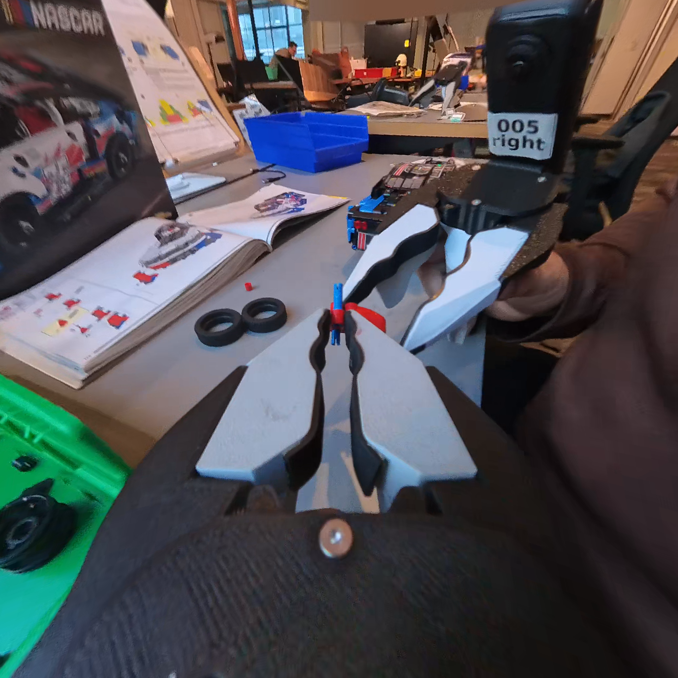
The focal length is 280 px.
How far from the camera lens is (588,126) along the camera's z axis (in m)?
3.43

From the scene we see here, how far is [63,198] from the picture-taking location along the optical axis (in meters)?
0.34

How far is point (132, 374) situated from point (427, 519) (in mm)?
265

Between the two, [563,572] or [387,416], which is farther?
[387,416]

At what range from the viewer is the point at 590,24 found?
0.12 metres

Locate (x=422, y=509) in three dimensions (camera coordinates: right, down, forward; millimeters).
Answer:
(17, 34, 57)

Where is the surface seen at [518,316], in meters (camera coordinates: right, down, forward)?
(0.159, -0.020, 0.251)

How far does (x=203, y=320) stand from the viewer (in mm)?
271

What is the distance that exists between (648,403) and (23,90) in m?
0.58

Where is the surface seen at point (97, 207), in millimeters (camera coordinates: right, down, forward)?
(-321, -175, 378)

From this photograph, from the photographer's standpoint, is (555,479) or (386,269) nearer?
(386,269)

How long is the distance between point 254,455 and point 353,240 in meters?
0.32

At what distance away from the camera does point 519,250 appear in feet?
0.50

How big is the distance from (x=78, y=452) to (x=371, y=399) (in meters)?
0.11

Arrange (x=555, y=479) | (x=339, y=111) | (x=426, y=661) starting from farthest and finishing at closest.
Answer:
1. (x=339, y=111)
2. (x=555, y=479)
3. (x=426, y=661)

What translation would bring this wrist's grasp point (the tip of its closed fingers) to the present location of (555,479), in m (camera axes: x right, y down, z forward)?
(0.168, 0.123, 0.068)

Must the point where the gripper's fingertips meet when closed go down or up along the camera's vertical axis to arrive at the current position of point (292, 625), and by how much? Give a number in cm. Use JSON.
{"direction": "down", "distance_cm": 5.6}

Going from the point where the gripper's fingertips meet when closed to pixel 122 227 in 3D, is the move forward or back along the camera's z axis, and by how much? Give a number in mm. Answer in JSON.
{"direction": "forward", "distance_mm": 259}

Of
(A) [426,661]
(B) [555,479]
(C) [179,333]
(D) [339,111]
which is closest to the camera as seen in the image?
(A) [426,661]

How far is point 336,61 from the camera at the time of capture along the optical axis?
3468mm

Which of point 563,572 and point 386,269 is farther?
point 386,269

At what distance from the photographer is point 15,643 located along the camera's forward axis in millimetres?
123

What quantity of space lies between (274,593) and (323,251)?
0.40 m

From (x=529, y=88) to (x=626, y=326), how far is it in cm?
14.5

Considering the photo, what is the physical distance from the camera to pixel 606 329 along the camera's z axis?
7.41 inches

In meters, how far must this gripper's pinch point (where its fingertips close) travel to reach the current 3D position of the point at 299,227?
0.37

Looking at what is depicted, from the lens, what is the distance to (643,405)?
148 mm
